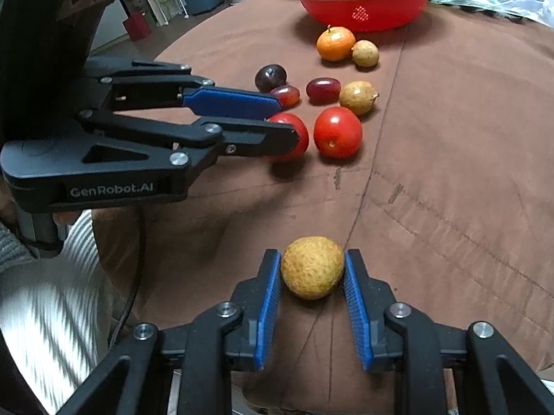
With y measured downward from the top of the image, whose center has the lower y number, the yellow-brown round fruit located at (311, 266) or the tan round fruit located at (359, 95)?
the tan round fruit
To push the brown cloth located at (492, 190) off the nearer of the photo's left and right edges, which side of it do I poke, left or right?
left
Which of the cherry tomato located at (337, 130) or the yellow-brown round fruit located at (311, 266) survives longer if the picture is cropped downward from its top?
the yellow-brown round fruit
